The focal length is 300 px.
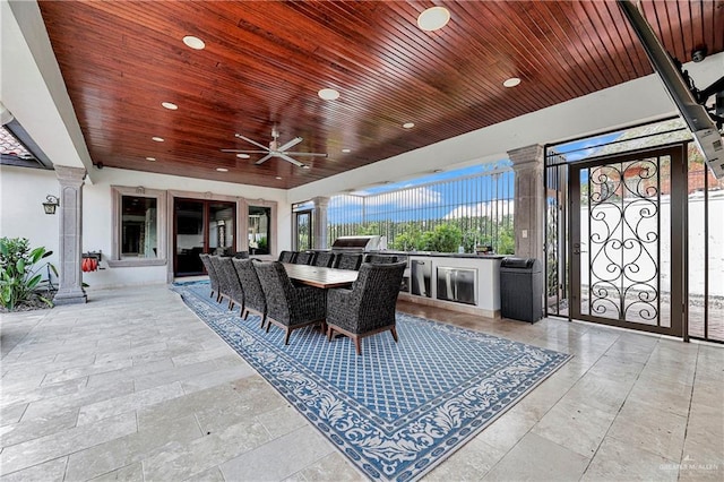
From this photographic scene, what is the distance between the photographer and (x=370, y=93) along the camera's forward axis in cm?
351

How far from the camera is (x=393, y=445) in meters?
1.64

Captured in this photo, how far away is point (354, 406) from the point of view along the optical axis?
201 cm

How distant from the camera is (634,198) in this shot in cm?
360

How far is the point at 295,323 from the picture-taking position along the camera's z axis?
3.26 meters

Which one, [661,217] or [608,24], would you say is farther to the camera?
[661,217]

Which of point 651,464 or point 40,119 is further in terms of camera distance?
point 40,119

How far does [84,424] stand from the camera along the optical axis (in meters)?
1.85

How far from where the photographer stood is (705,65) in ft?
9.33

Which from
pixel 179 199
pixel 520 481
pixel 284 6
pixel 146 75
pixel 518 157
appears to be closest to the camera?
pixel 520 481

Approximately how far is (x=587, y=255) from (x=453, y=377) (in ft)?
9.38

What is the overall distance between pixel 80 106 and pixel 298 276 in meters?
3.54

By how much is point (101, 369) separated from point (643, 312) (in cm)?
578

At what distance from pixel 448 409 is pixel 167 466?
160 centimetres

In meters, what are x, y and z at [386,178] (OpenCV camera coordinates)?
(0.52, -1.33, 6.40)

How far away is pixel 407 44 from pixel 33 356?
458cm

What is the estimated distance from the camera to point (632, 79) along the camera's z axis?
3.26 meters

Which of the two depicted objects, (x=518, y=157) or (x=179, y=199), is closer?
(x=518, y=157)

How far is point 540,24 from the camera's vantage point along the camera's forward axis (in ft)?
7.98

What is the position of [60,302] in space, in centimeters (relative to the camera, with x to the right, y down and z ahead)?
(-527, 108, 527)

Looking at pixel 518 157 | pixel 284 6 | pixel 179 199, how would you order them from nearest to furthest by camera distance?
pixel 284 6
pixel 518 157
pixel 179 199

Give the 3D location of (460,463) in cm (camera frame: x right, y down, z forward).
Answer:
(50, 112, 152)

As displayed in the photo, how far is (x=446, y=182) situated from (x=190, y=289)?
6.22 metres
